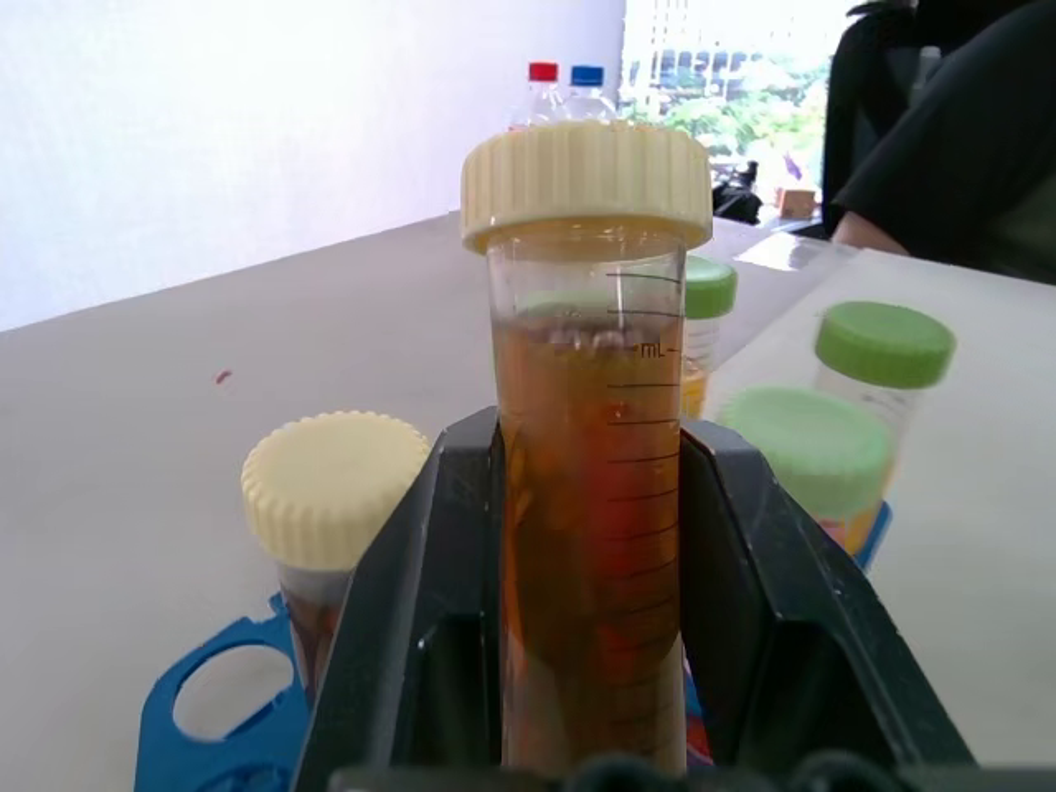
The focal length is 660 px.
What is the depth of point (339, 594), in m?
0.121
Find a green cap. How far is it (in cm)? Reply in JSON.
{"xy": [881, 345], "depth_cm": 17.9}
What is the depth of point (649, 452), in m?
0.083
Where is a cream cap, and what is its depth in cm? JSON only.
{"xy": [327, 477], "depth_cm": 11.9}
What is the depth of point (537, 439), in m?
0.085
